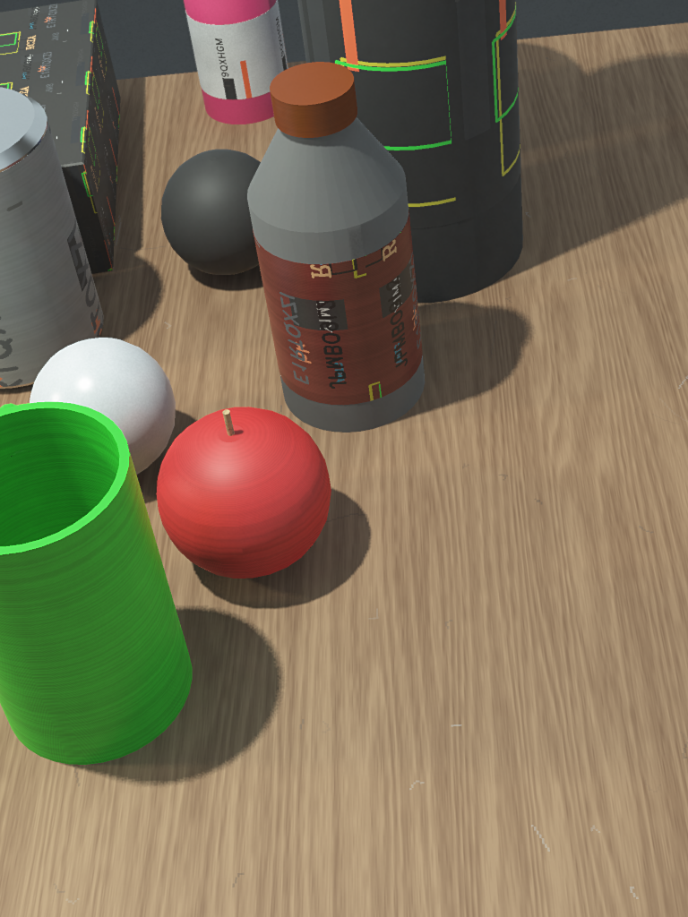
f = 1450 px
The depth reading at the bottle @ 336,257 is 52.7 cm.
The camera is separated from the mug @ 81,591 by 42.9 cm.
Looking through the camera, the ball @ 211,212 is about 63.3 cm away.
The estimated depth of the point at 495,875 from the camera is 43.5 cm.
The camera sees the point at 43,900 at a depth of 44.6 cm.
